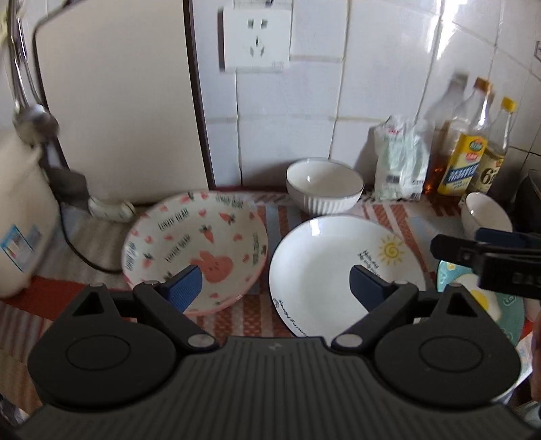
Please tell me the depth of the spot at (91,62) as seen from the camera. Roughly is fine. 24 cm from the camera.
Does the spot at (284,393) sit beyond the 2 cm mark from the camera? yes
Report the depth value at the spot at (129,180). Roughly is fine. 37 cm, roughly.
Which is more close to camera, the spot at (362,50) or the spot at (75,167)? The spot at (362,50), by the look of it.
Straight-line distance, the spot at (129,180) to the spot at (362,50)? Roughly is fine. 41 cm
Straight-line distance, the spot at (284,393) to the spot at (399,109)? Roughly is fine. They're about 43 cm apart.
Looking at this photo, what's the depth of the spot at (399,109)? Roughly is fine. 36 cm or so.
